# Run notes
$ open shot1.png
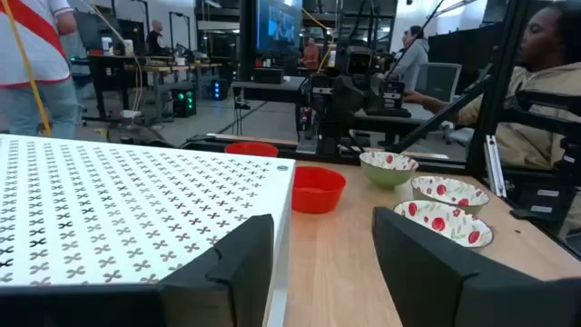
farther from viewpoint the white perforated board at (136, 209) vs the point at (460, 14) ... point at (460, 14)
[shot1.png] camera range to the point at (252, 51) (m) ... 1.08
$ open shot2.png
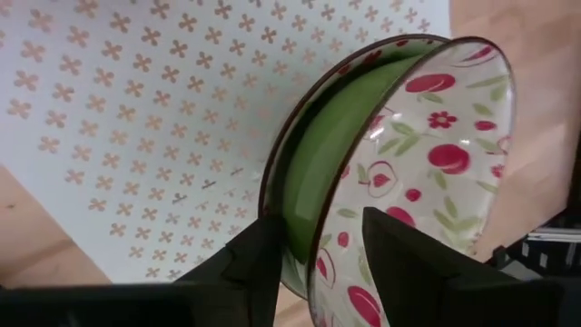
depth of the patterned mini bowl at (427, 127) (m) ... 0.14
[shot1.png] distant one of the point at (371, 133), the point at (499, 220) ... point at (371, 133)
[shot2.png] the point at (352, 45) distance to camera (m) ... 0.16
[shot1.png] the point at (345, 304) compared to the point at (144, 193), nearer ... point at (144, 193)
